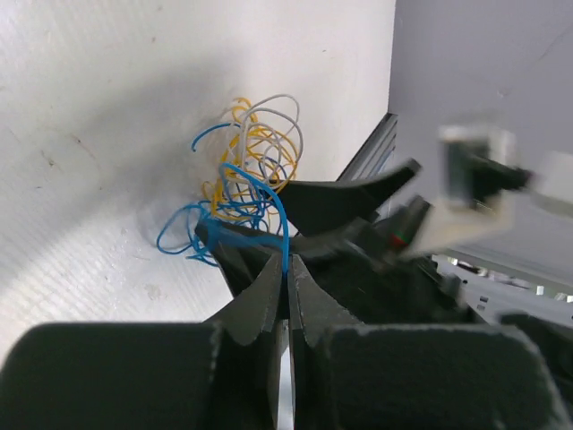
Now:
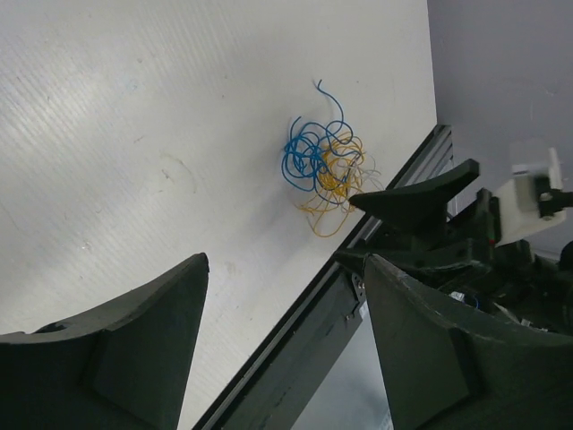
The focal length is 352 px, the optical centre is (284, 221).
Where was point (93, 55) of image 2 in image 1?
out of view
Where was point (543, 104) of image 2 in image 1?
[491, 105]
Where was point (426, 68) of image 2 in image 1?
[387, 48]
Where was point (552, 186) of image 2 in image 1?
moved
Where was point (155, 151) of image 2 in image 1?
[27, 119]
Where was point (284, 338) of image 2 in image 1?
hidden
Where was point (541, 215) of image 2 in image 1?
moved
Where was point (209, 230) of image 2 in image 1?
[122, 244]
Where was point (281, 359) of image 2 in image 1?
hidden
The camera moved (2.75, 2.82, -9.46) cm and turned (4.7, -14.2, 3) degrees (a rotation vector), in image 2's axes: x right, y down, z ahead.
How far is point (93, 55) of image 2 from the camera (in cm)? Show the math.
In image 1: out of view, so can't triangulate
Depth ≈ 22.6 cm
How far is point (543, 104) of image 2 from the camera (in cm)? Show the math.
In image 1: (491, 105)
Lens distortion: too large to triangulate
Depth ≈ 57.3 cm
